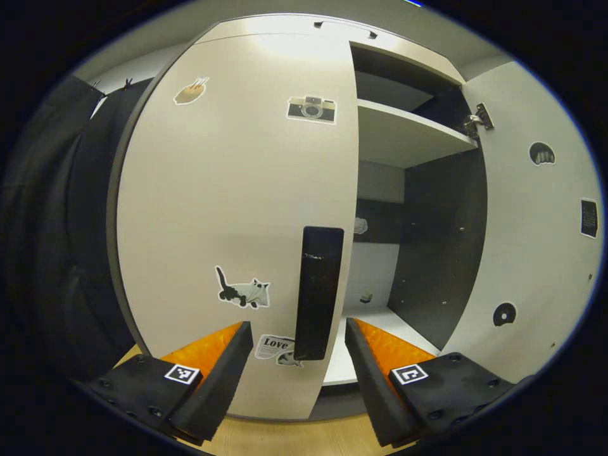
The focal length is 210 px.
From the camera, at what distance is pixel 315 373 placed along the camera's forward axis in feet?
0.66

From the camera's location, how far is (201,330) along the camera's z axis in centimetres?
17.9

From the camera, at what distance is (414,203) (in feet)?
1.45

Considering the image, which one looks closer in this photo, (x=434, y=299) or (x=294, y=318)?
(x=294, y=318)

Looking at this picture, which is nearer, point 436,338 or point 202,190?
point 202,190

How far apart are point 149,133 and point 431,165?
1.660 feet

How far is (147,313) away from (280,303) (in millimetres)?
168

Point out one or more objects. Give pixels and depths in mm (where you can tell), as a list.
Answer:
- white shelf [406, 133]: 266 mm
- tall black handle [319, 291]

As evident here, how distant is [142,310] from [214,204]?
177mm

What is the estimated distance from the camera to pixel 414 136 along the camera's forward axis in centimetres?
26.9

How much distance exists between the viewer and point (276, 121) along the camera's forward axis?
0.573ft

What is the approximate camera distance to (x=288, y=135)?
0.580 feet

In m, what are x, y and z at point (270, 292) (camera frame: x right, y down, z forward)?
(-0.032, 0.071, 0.185)

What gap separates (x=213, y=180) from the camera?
0.17 meters

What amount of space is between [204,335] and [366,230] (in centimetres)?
46.3

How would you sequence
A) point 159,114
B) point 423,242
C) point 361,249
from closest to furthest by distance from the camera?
point 159,114 < point 423,242 < point 361,249

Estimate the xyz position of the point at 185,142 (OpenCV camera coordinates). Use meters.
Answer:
(-0.120, -0.100, 0.165)

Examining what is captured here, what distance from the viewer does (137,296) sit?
0.17 metres
